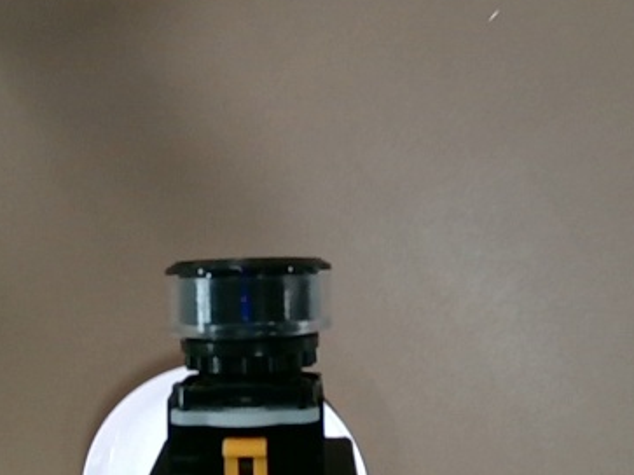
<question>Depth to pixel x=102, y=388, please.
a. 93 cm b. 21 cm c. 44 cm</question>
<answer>c</answer>
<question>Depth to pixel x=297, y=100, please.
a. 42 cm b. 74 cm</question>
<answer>a</answer>
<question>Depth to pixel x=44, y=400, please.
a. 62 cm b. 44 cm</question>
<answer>b</answer>
